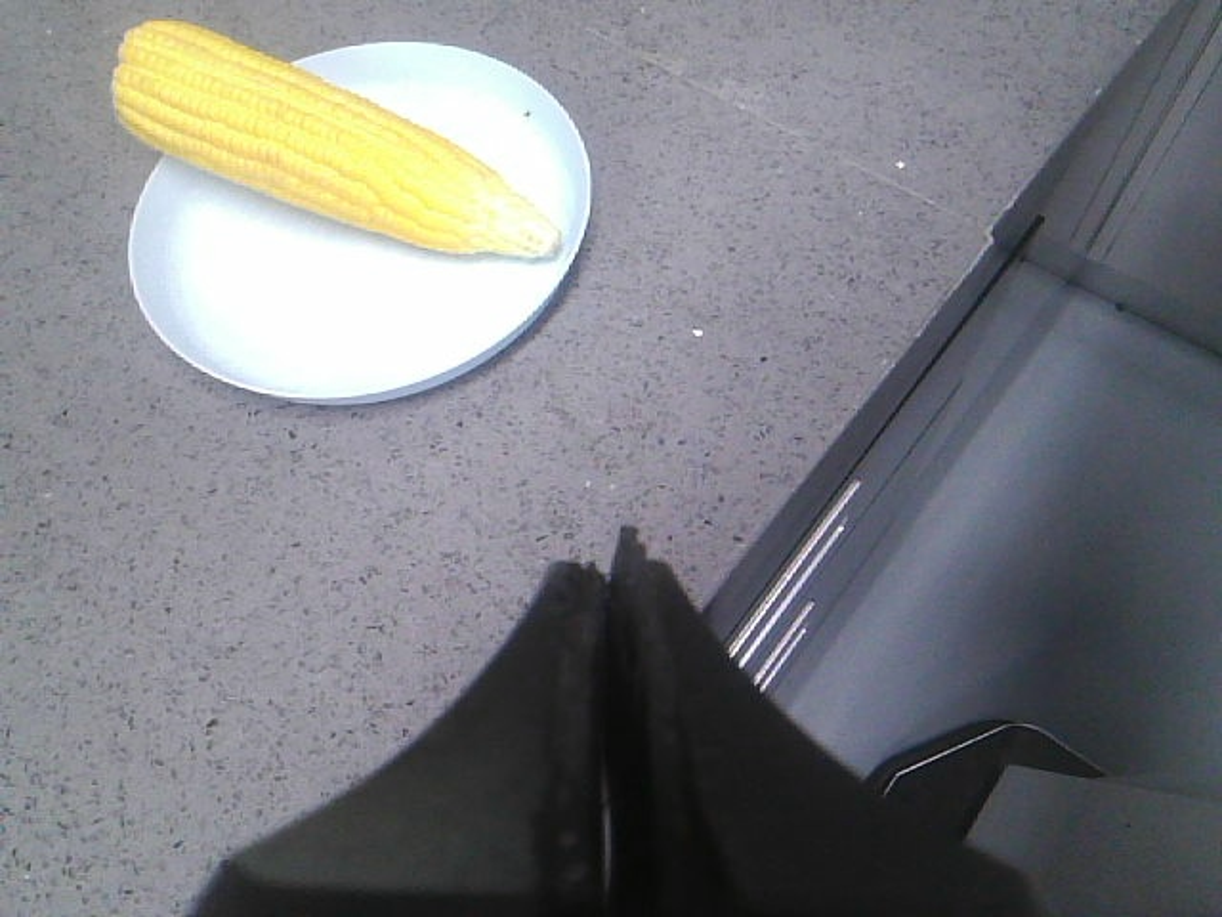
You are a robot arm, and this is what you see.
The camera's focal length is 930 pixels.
Input: State which way the corn must move sideways for it to be horizontally centred in the photo.
Output: right
Input: Is the corn less than 4 in wide? Answer yes or no.
Output: yes
Input: Taking the plate at (291, 304) as the starting point, is the corn up or down in the frame?
Output: up
Input: The camera is staying still. Which way should the plate at (291, 304) move so it's centred from side to side in the photo?
Output: right
